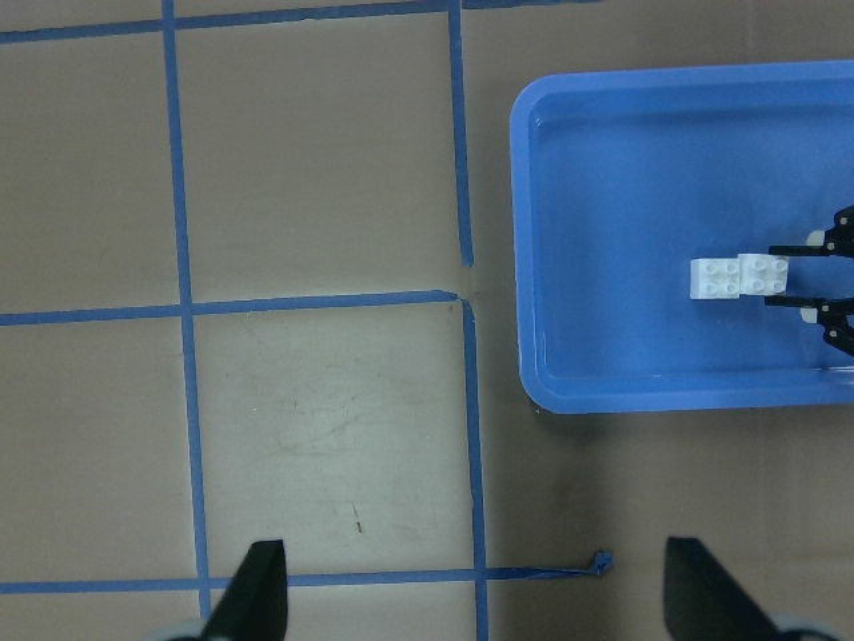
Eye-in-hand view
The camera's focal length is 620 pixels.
How far left/right must the TCP travel to sit in line with the white block at pixel (x=713, y=274)? I need it in inches.
right: 8.3 inches
vertical gripper-frame offset to the white block at pixel (x=713, y=274)? I need it in inches.
up: 2.3 inches
Find the distance between the white block at pixel (x=713, y=274) and the camera. I need it in inches.
19.4 inches
